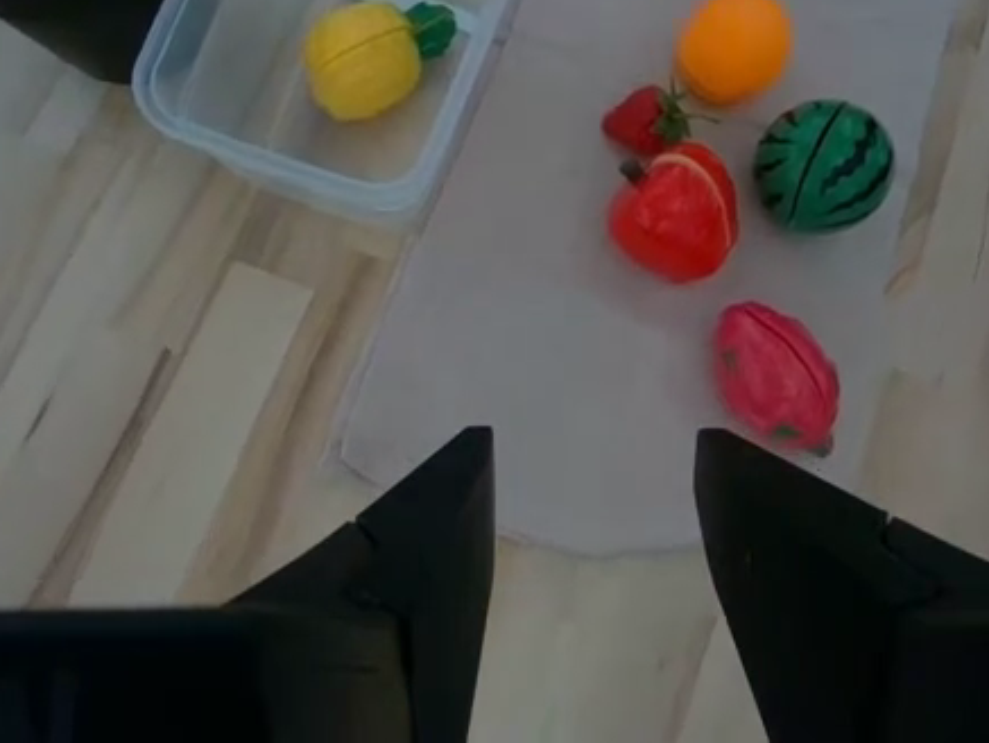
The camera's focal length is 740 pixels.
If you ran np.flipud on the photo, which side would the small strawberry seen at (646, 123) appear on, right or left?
right

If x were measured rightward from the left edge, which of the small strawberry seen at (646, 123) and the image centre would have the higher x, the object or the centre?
the object

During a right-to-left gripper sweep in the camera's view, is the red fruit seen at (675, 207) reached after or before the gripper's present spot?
before

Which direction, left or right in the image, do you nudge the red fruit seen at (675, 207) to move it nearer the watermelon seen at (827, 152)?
right

